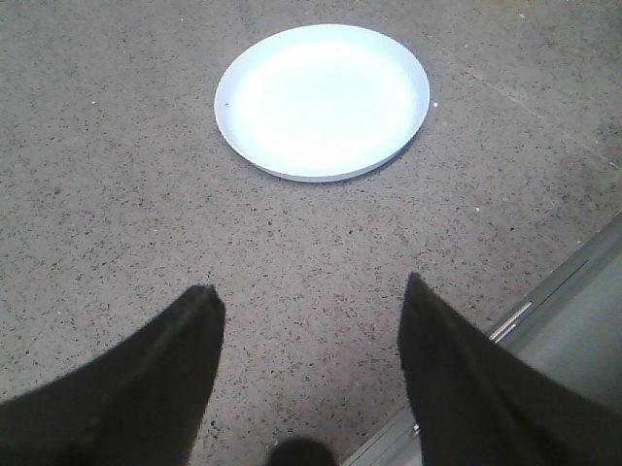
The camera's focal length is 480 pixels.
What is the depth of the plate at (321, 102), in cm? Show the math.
Actual size ≈ 18.3 cm
Edge pixels: (214, 103), (428, 103)
Size in pixels = 428 − 214 = 214 px
Depth = focal length × actual size ÷ size in pixels = 480 × 18.3 ÷ 214 = 41.0 cm
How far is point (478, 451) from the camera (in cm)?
7.8
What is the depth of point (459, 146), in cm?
39.0
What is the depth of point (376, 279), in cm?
33.0
